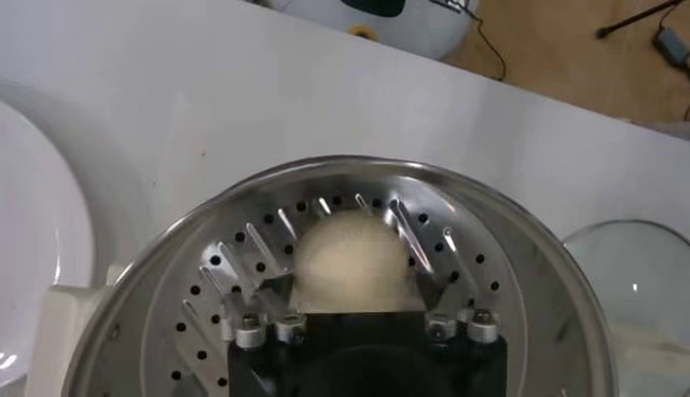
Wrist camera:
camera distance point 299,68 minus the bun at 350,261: 15.3cm
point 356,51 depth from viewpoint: 39.0cm
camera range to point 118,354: 20.6cm
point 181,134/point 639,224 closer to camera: point 181,134
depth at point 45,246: 35.6cm
